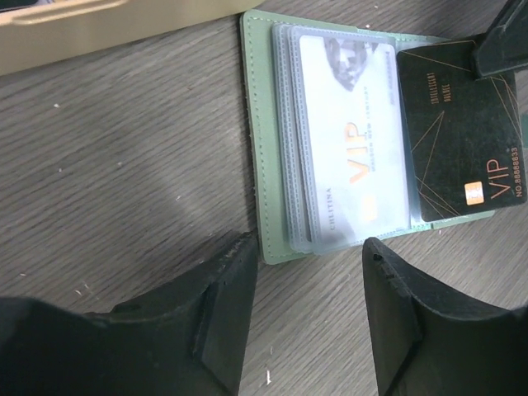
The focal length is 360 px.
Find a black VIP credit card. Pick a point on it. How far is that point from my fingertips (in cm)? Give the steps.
Where the fingertips would meet: at (308, 243), depth ≈ 14.9 cm
Black VIP credit card: at (461, 109), depth ≈ 17.0 cm
Ahead = object depth - fingertip depth = 17.0 - 14.9 = 2.1 cm
Right of the fingertips ≈ 7.3 cm
Down from the fingertips ≈ -6.2 cm
Distance = √(ahead² + right² + down²) = √(2.1² + 7.3² + (-6.2)²) = 9.8 cm
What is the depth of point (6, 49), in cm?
8.6
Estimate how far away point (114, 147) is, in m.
0.125
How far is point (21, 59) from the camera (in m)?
0.095
